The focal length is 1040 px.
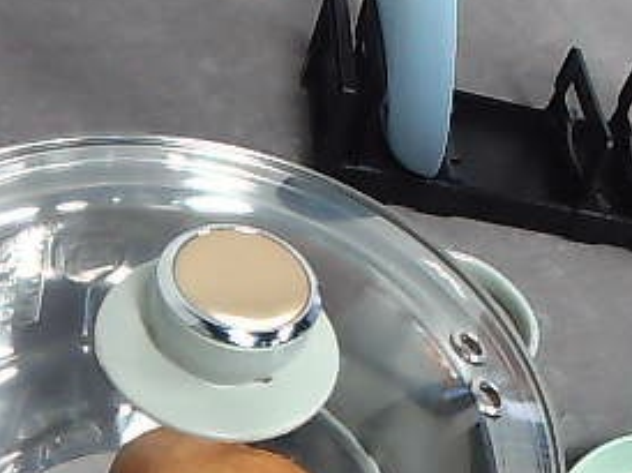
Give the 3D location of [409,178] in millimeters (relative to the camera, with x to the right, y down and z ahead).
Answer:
(57, -36, 643)

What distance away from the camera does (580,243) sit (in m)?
0.68

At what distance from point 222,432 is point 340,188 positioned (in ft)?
0.50

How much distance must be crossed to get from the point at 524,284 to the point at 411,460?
24.3 cm

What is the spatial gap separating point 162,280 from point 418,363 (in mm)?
145

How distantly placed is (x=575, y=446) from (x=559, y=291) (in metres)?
0.12

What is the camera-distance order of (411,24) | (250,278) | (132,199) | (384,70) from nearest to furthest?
(250,278), (132,199), (411,24), (384,70)

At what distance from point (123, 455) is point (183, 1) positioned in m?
0.46

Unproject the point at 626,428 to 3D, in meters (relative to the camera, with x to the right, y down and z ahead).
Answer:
(0.175, 0.109, 0.573)

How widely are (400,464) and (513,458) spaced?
84 millimetres

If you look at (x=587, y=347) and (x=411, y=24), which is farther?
(x=587, y=347)

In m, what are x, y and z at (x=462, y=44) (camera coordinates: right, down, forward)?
(0.115, -0.151, 0.823)

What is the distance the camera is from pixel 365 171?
0.64 meters

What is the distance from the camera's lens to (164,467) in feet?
1.18

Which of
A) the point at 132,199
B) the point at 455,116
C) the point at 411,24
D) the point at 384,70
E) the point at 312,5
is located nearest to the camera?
the point at 132,199

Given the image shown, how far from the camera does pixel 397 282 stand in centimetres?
41.3

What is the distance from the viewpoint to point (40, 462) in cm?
43.8

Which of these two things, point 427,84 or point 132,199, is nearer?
point 132,199

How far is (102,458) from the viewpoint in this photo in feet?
1.50

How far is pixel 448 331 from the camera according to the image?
399 millimetres

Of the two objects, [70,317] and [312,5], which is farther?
[312,5]

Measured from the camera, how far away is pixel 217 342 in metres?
0.29

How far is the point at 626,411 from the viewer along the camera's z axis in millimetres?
582
